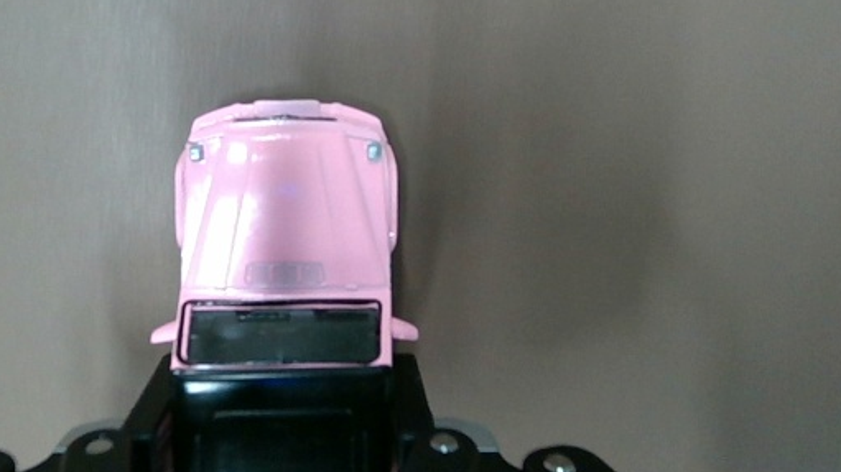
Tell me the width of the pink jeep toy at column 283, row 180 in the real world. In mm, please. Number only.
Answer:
47
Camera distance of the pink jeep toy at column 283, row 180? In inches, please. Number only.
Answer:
5.2
